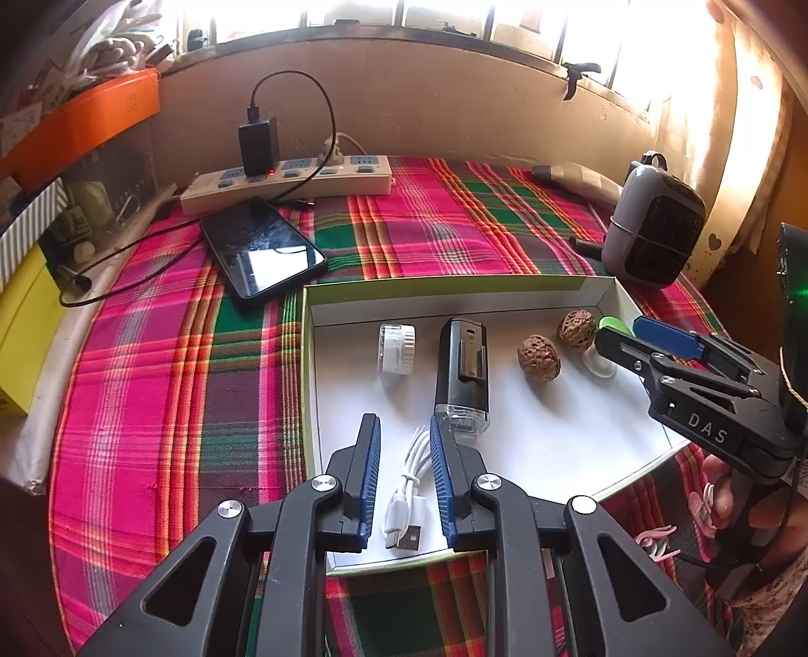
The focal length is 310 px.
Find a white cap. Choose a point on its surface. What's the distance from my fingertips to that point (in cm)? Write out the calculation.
Where the fingertips would meet: pixel (403, 424), depth ≈ 13.1 cm
White cap: pixel (397, 338), depth ≈ 16.3 cm
Ahead = object depth − fingertip depth = 16.3 − 13.1 = 3.2 cm
Right of the fingertips ≈ -0.3 cm
Down from the fingertips ≈ -3.7 cm
Straight-line distance = √(ahead² + right² + down²) = √(3.2² + (-0.3)² + (-3.7)²) = 4.9 cm
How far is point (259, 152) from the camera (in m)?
0.271
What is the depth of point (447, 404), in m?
0.151
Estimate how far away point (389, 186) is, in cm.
31.5
